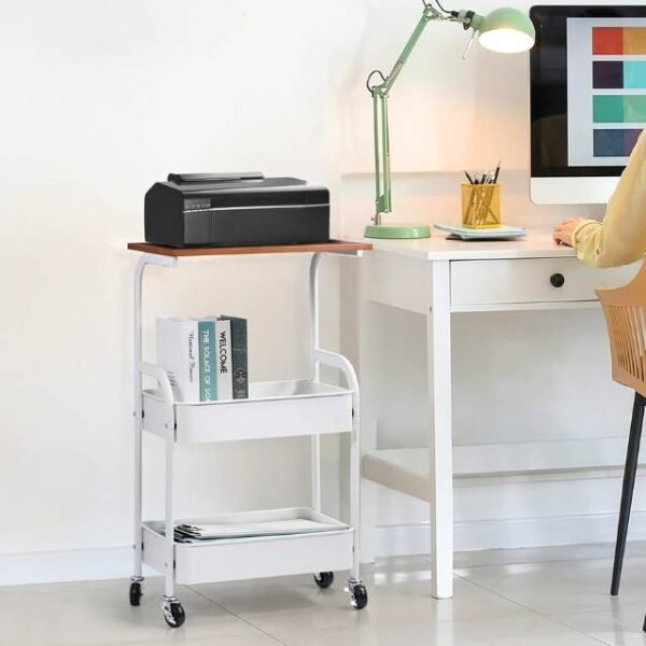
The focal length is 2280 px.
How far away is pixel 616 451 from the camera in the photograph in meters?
5.89

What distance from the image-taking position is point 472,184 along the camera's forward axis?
5.46 m

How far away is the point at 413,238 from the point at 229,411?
2.77 feet

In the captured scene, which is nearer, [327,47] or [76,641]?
[76,641]

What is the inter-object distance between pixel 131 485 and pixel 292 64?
110 centimetres

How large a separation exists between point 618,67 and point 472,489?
1171 mm

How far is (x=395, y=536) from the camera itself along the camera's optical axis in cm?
581

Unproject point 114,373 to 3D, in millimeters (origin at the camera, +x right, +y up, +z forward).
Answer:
(-499, -120, 5464)

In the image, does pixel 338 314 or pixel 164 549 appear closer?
pixel 164 549

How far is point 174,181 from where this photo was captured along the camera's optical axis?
4881 mm

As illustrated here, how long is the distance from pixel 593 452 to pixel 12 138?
67.0 inches

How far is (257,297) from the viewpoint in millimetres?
5626

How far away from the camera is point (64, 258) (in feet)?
17.6

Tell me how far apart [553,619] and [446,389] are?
57 cm

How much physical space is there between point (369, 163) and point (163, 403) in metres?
1.10

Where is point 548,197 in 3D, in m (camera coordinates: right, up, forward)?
(0.54, 0.30, 5.49)

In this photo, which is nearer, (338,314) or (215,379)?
(215,379)

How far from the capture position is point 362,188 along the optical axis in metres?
5.74

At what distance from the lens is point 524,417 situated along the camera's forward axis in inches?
235

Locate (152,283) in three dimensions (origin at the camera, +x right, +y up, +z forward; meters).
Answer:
(-0.41, 0.09, 5.51)

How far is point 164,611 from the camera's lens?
191 inches
